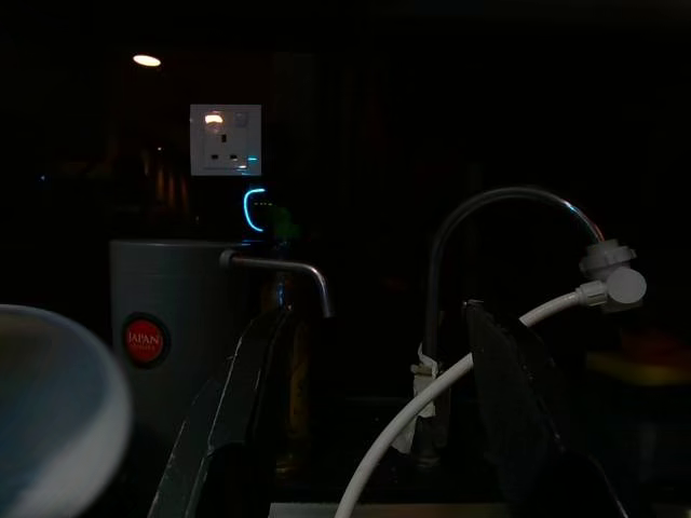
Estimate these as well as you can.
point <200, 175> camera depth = 20 inches
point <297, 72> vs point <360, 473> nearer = point <360, 473>
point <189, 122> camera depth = 20 inches
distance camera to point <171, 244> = 14 inches
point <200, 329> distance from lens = 15 inches
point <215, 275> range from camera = 15 inches
